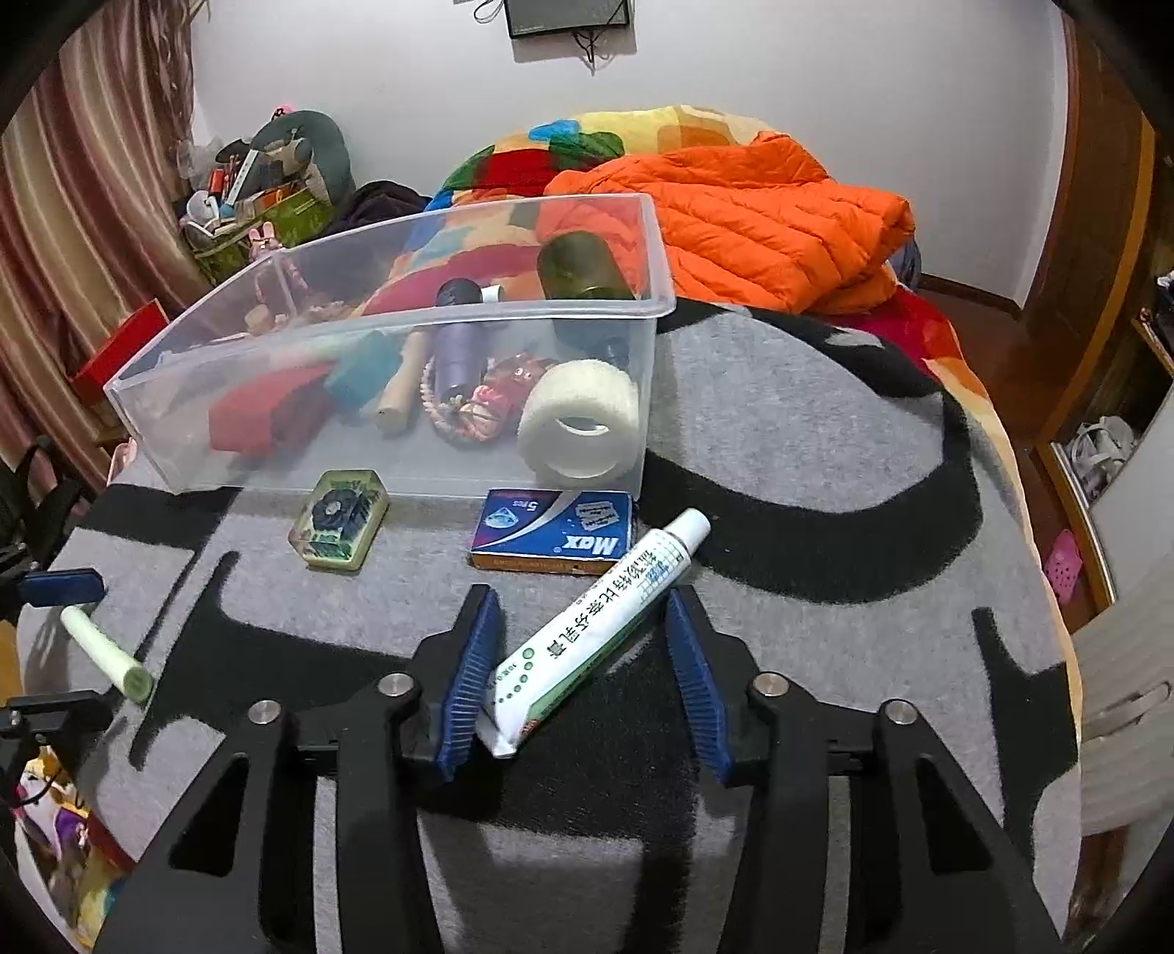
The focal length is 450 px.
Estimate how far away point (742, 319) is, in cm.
20.6
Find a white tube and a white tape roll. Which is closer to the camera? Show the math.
White tube: pixel (540, 674), depth ≈ 10.1 cm
White tape roll: pixel (580, 415), depth ≈ 12.5 cm
Compare the depths: 10.1 < 12.5
Answer: white tube
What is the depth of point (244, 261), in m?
1.25
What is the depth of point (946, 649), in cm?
10.0
